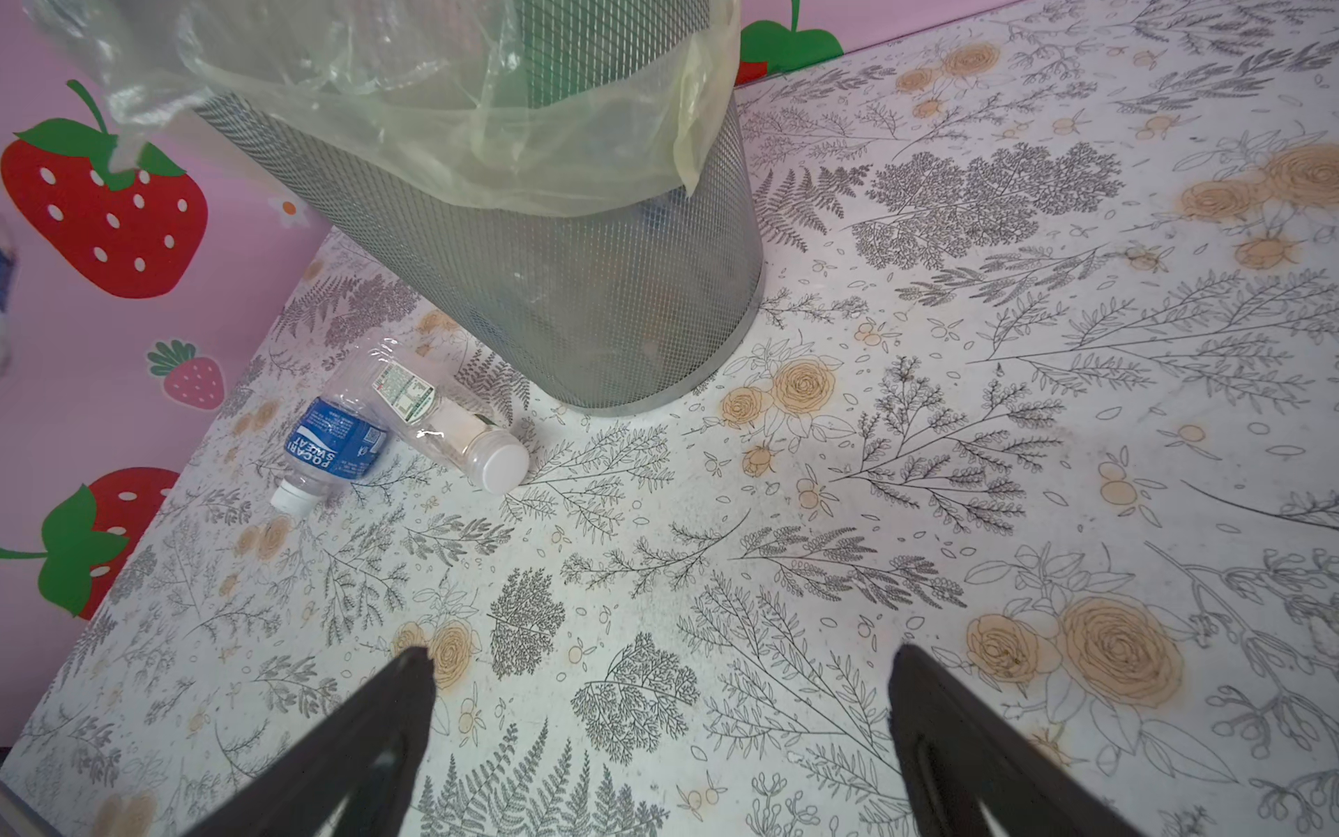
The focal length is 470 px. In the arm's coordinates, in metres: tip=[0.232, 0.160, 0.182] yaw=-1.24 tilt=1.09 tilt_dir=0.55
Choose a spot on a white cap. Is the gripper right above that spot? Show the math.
White cap: at (501, 464)
Going straight down, the gripper lands at: (790, 709)
Offset right in the picture ≈ -0.173 m
Offset up in the picture ≈ 0.141 m
Picture right, in the arm's axes = (cos(yaw), sin(yaw)) = (cos(-1.24), sin(-1.24)) = (0.325, -0.946)
Picture up, in the arm's axes = (-sin(yaw), cos(yaw)) = (0.946, 0.325)
Move = offset right × picture right + offset up × picture up = -0.173 × (0.325, -0.946) + 0.141 × (0.946, 0.325) = (0.077, 0.209) m
Goal = tip + move = (0.232, 0.160) + (0.077, 0.209) = (0.309, 0.369) m
Distance to move = √(0.077² + 0.209²) = 0.223 m
Lined up (within 0.02 m)? 0.223 ≥ 0.02, so no
